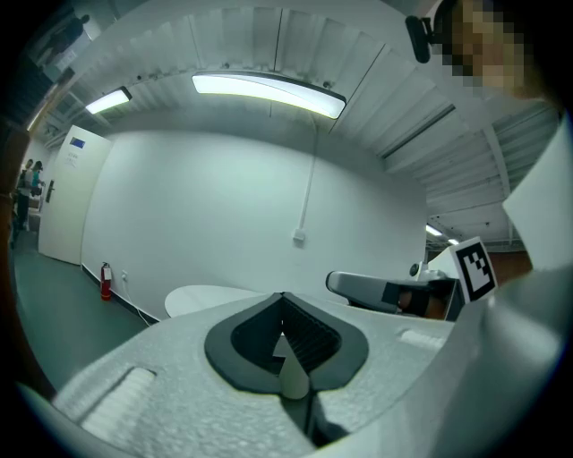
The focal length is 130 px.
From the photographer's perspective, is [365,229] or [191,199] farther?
[365,229]

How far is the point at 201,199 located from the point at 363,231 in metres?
1.652

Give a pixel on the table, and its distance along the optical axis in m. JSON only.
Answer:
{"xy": [209, 297], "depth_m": 0.785}

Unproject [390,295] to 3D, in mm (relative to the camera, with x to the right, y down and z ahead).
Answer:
(97, 64, 99)

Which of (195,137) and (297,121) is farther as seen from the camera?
(297,121)

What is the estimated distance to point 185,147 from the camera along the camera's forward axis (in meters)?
1.133

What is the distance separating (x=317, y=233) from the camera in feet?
4.113

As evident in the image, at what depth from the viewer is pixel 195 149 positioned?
3.767 feet

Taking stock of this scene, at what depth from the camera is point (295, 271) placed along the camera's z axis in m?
1.189

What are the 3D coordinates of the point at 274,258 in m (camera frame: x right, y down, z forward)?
(-0.103, 0.274, 1.174)

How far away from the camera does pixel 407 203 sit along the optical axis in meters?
1.503

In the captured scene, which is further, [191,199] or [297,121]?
[297,121]

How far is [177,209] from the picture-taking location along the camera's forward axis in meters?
1.077

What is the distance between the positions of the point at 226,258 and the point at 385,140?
2171mm

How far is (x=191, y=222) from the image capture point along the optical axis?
3.577ft

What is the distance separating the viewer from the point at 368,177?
1419 mm

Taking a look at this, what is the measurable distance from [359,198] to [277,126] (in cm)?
121.9

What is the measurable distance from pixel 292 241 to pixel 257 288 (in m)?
0.530
